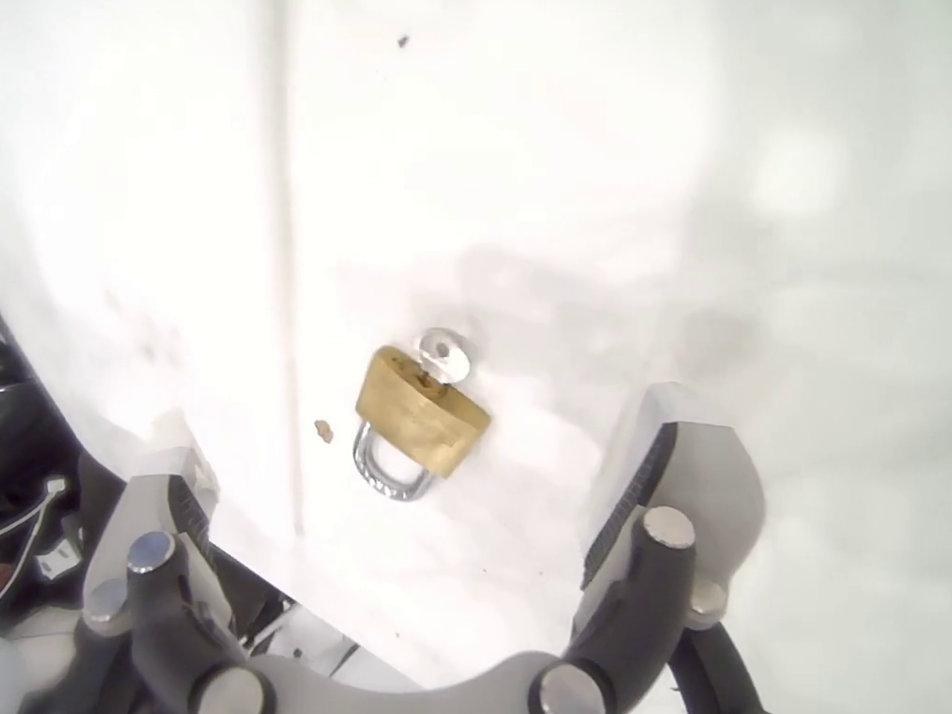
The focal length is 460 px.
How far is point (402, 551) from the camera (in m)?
0.237
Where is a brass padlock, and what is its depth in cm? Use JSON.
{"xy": [420, 414], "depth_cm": 14.9}
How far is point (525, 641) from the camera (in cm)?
22.0
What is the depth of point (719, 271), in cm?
9.3
